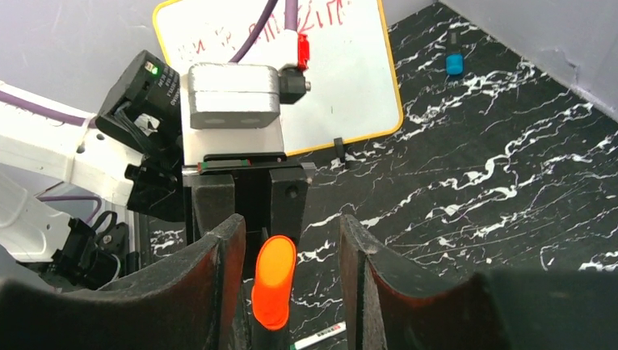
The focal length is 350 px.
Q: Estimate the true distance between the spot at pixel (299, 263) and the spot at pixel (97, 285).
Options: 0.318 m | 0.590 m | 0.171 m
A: 0.318 m
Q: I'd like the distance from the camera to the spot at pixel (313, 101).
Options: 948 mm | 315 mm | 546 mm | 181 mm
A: 546 mm
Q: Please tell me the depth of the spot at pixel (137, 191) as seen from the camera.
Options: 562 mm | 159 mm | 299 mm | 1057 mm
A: 299 mm
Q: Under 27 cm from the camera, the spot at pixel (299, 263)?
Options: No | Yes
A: No
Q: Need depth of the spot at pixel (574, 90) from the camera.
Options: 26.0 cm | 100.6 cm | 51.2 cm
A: 51.2 cm
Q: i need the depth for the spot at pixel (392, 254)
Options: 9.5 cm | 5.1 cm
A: 9.5 cm
